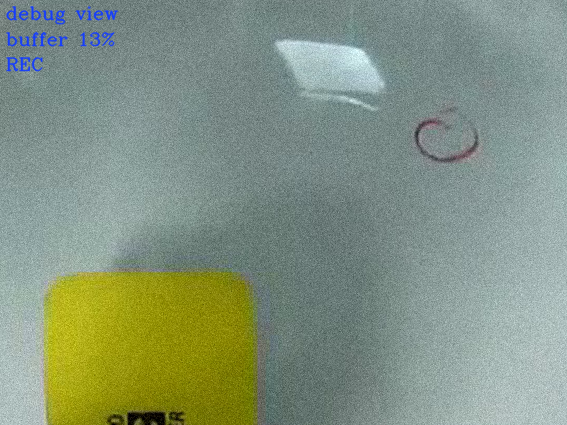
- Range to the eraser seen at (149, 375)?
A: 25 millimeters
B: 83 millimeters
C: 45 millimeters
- B
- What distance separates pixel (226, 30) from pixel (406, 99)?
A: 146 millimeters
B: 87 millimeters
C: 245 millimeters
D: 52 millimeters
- B
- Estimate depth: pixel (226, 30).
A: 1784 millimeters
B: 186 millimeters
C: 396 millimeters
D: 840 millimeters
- B
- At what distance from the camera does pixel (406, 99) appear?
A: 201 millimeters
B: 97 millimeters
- A
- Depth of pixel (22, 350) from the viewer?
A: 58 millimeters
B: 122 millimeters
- B
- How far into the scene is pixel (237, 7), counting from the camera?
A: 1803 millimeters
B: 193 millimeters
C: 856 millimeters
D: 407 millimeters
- B
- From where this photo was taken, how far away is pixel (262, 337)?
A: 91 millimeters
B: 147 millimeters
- B
